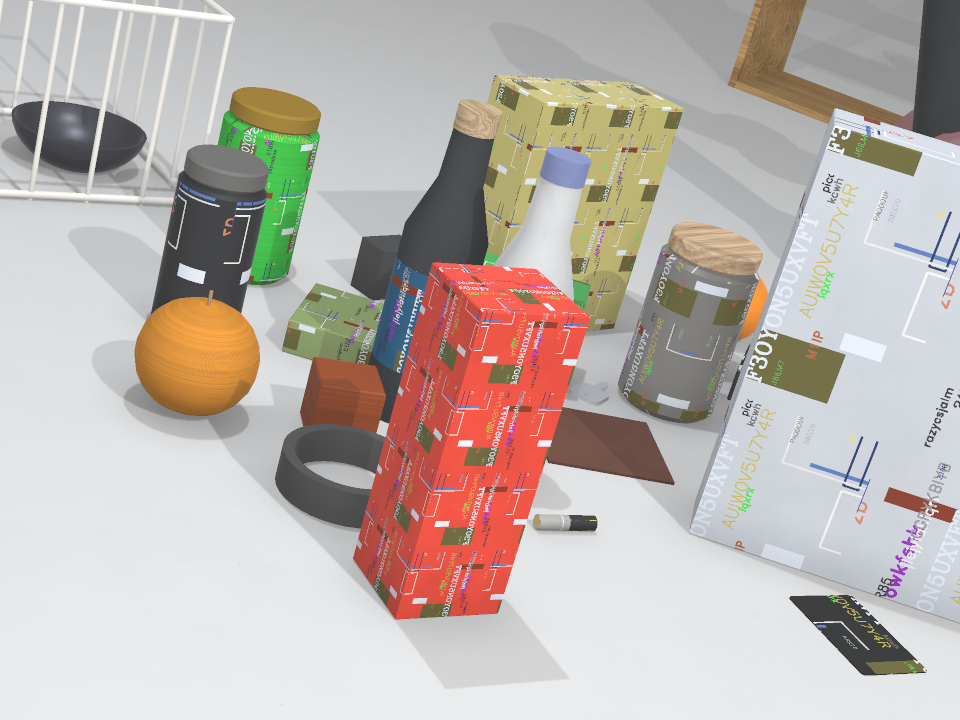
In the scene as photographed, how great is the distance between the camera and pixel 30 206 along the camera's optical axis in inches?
54.59

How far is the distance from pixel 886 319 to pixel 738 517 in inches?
6.76

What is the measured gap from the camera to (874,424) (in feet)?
3.625

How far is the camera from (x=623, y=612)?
3.403ft

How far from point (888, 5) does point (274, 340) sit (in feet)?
9.565

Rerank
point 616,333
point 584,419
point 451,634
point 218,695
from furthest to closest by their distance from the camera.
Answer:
point 616,333 > point 584,419 > point 451,634 > point 218,695

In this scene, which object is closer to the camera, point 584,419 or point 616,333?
point 584,419

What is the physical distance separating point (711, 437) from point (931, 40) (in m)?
0.480

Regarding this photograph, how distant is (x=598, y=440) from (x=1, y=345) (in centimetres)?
43.4

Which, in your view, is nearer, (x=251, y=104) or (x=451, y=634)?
(x=451, y=634)

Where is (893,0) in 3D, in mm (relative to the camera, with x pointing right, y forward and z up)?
(973, 3955, 846)

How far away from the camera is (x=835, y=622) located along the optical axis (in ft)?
3.594

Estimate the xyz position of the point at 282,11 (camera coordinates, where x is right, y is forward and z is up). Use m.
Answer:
(-0.264, 2.245, 0.466)

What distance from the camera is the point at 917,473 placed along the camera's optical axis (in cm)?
111.0

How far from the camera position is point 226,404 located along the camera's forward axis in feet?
3.630

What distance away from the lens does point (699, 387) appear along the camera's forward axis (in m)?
1.312

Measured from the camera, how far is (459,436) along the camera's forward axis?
3.016 feet
